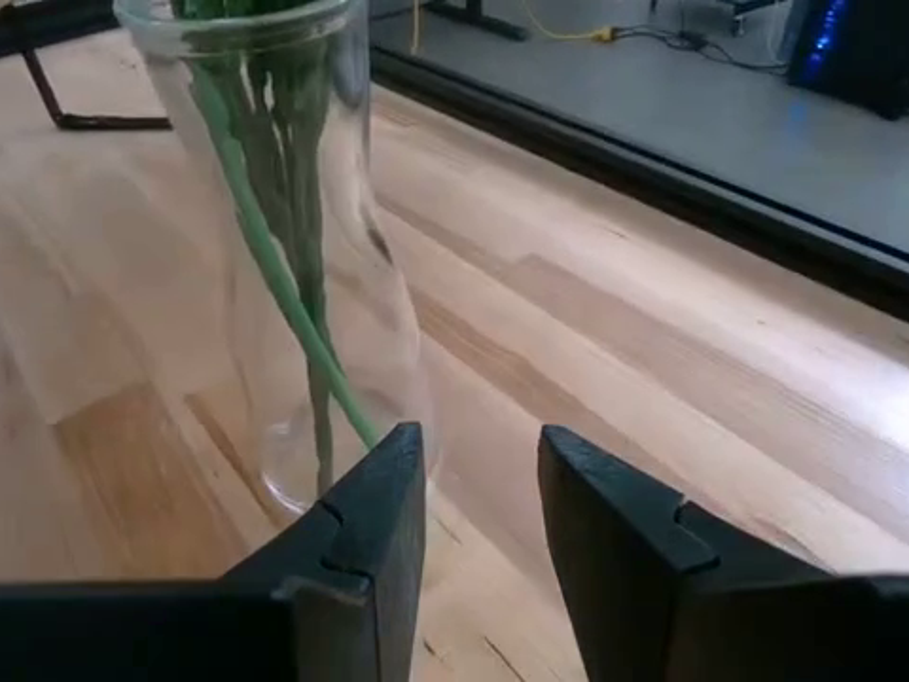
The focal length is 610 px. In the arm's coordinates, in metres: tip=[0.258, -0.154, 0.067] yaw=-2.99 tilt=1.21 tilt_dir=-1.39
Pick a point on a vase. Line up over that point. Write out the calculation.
Vase: at (258, 76)
Spot straight below the gripper: (497, 636)
Offset right in the picture ≈ -0.037 m
Offset up in the picture ≈ 0.042 m
Picture right, in the arm's axes = (cos(yaw), sin(yaw)) = (cos(-2.99), sin(-2.99)) = (-0.989, -0.151)
Picture up, in the arm's axes = (-sin(yaw), cos(yaw)) = (0.151, -0.989)
Move = offset right × picture right + offset up × picture up = -0.037 × (-0.989, -0.151) + 0.042 × (0.151, -0.989) = (0.043, -0.036) m
New position = tip + move = (0.258, -0.154) + (0.043, -0.036) = (0.301, -0.190) m
Distance to move = √(0.043² + (-0.036)²) = 0.056 m
Lined up before moving (within 0.02 m)? 0.056 ≥ 0.02, so no
